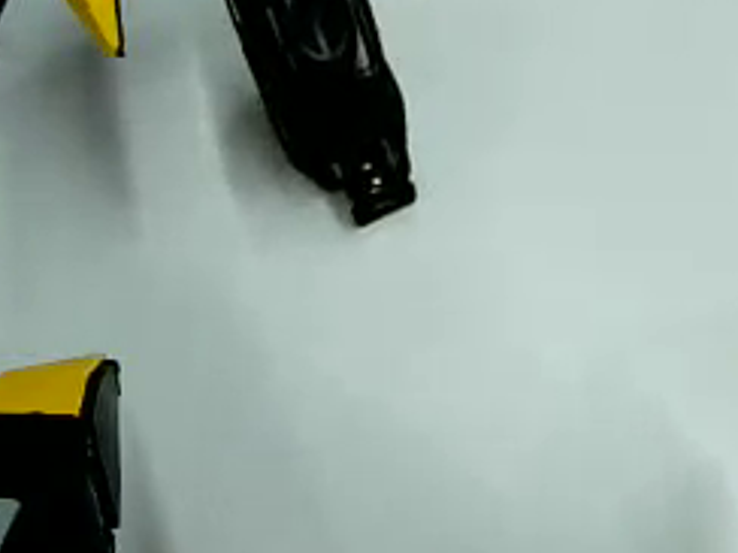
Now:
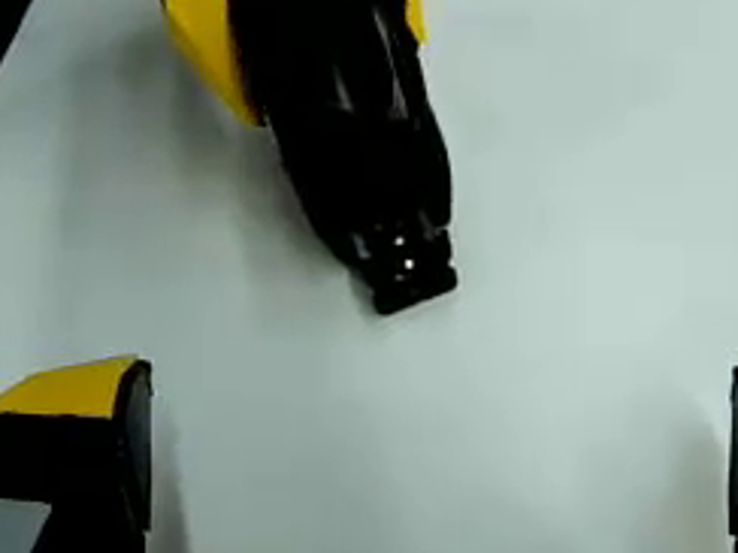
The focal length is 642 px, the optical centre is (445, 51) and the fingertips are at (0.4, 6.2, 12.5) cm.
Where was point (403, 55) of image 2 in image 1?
[363, 13]
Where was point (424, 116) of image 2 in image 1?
[381, 64]
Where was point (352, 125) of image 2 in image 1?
[325, 78]
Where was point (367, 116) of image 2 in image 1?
[338, 63]
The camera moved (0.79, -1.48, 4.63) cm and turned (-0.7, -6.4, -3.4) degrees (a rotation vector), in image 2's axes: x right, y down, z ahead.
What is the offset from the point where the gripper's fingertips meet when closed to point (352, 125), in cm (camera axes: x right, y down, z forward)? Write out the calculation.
Same point in image 1: (325, 78)
Lens distortion: small
Without the rotation = (325, 78) rotated by (0.7, 6.4, 3.4) degrees = (397, 65)
Shift in y = 65 - 125 = -60 px
Pixels from centre = 65 - 51 = 14 px
Depth = (focal length * move down - pixels from centre * move ahead) / shift = (642 * (-1.48) - 14 * 4.63) / (-60) = (-950.16 - 64.82) / (-60) = -1014.98 / (-60) = 16.9 cm
Right of the camera = (x - centre x) * depth / focal length = (352 - 445) * 16.9 / 642 = -2.4 cm
Down from the camera = (y - centre y) * depth / focal length = (125 - 51) * 16.9 / 642 = 1.9 cm
Offset = (right, down, depth) - fingertips = (-2.4, 1.9, 16.9) - (0.4, 6.2, 12.5) = (-2.8, -4.3, 4.4) cm
Would closing now pinch that exact spot? no
